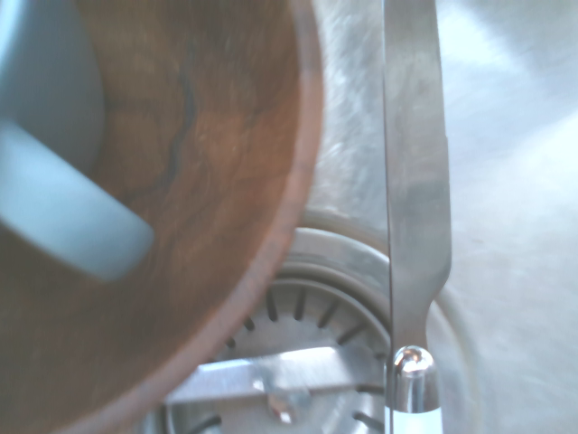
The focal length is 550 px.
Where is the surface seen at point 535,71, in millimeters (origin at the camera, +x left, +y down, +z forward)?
(-73, -42, 164)

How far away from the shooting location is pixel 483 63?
0.17 m

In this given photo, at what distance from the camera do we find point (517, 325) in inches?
6.25

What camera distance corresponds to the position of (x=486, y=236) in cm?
16.1

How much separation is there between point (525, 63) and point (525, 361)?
87 mm

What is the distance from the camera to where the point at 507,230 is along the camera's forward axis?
0.16m

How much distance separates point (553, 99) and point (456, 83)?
2.9 cm

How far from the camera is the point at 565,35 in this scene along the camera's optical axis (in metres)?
0.17

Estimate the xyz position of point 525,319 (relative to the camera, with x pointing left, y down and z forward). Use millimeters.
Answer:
(-68, 31, 159)

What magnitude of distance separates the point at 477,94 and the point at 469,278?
0.06 m

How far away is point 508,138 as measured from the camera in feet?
0.54

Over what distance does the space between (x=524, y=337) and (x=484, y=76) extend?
0.08 meters

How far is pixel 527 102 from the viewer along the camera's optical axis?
0.16 m

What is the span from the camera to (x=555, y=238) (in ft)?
0.53
